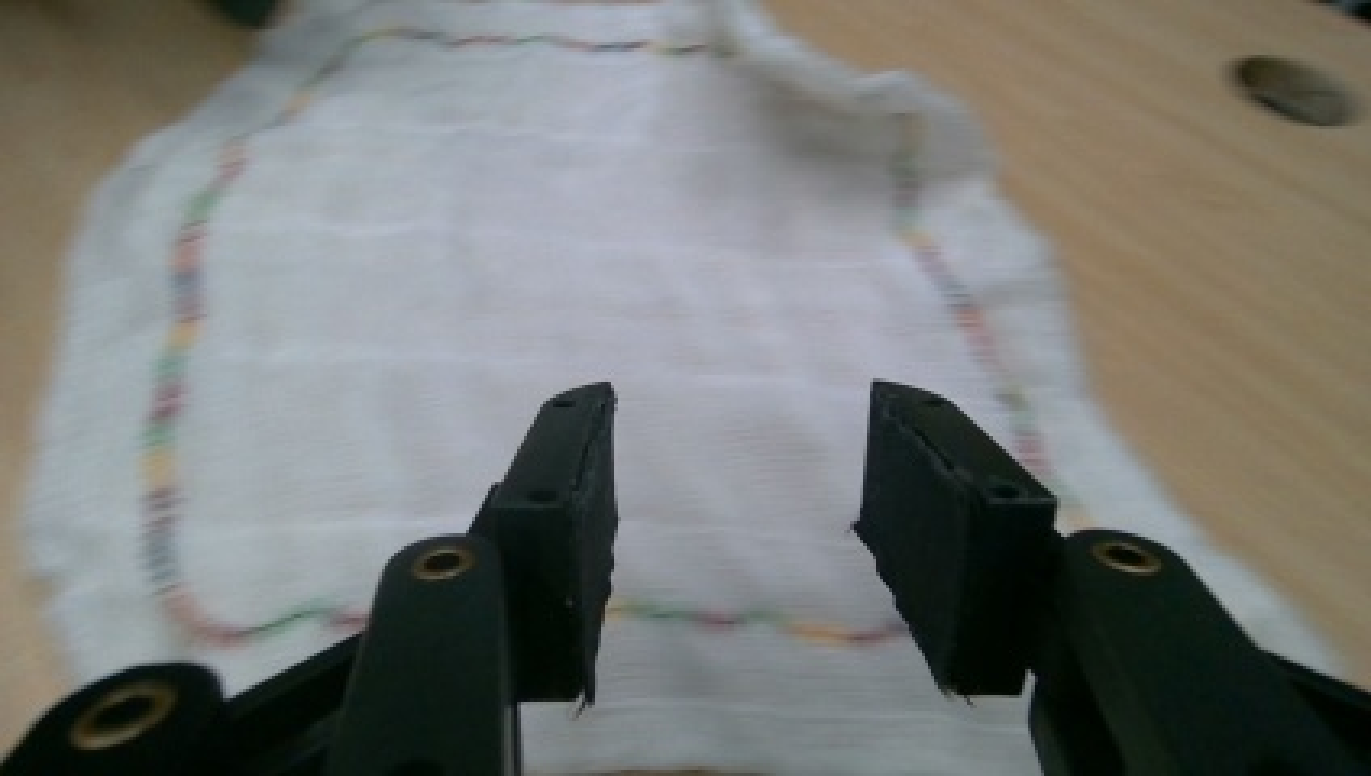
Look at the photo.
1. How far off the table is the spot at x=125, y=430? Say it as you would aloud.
zero centimetres
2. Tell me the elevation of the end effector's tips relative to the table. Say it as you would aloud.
six centimetres
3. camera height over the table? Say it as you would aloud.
sixteen centimetres
